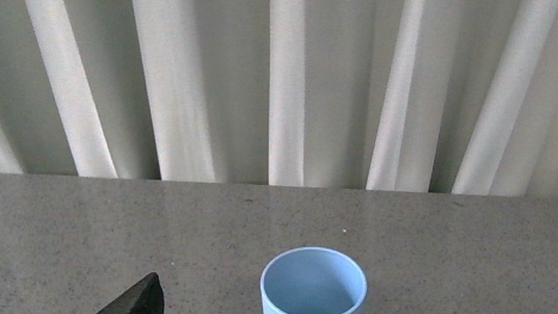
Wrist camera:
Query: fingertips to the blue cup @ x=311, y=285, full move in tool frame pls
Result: left 10 mm / down 196 mm / forward 225 mm
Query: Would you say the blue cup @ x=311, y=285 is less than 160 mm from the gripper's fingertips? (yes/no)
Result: no
